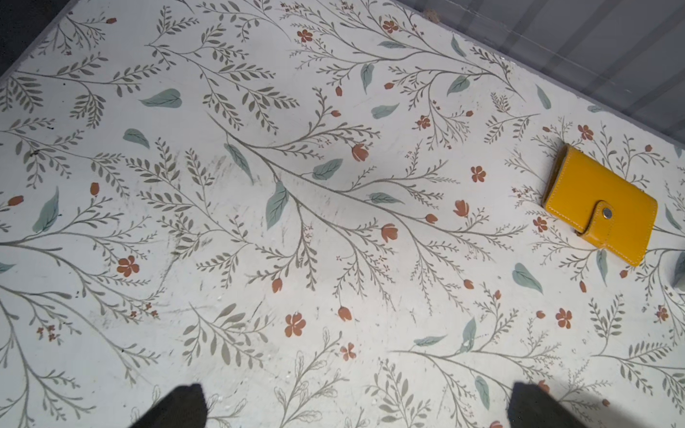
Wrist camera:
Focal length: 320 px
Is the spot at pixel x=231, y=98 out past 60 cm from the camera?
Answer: nope
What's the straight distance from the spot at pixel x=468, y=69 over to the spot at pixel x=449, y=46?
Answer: 3.2 cm
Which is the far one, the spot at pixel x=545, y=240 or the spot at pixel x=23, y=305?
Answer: the spot at pixel x=545, y=240
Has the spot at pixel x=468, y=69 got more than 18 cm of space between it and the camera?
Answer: yep
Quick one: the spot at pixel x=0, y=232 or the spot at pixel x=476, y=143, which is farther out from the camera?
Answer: the spot at pixel x=476, y=143
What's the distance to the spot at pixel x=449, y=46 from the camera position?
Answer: 35.1 cm
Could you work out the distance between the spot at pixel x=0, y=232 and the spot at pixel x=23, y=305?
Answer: 5.4 cm
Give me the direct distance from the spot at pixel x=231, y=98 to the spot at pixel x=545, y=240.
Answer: 31.4 cm
